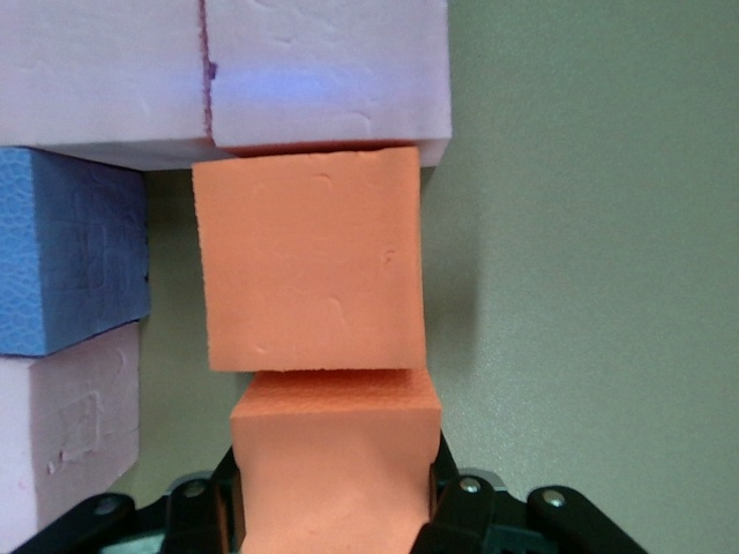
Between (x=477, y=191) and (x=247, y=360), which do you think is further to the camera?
(x=477, y=191)

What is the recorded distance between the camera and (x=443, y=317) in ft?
0.59

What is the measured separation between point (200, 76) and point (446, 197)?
9.6 cm

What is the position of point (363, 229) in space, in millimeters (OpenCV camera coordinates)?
(-2, -13, 118)

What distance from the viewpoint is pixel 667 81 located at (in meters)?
0.16

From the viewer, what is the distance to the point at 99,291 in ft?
0.50

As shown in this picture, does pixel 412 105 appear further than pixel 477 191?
No

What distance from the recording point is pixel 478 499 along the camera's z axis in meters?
0.11

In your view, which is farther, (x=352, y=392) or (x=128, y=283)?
(x=128, y=283)

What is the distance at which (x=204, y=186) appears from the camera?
0.12 m

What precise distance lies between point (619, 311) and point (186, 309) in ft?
0.57

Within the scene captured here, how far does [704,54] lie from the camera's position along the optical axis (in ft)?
0.53

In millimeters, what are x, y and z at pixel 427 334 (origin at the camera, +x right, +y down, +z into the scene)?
(22, 22, 181)

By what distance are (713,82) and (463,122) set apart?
0.298ft

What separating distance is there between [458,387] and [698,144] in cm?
12.9

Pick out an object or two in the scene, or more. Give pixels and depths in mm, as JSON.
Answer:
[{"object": "orange block", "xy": [307, 270], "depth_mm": 120}, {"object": "bluish-purple block", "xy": [71, 249], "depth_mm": 137}]

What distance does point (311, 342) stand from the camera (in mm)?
122

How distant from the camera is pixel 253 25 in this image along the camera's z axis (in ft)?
0.37
